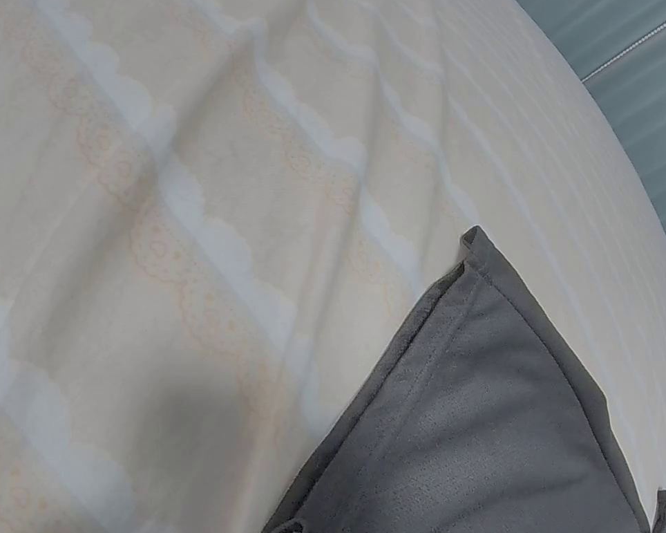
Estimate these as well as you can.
Prompt: Measure the spot at (99, 136) to the spot at (366, 310), straight line. (in mm)
Response: about 121 mm

Prompt: The spot at (186, 388) closer than the spot at (309, 294)? Write 1 for yes and 0 for no.
Response: 1

Prompt: In this picture, how far from the camera is the spot at (276, 66) in mm?
Response: about 179 mm

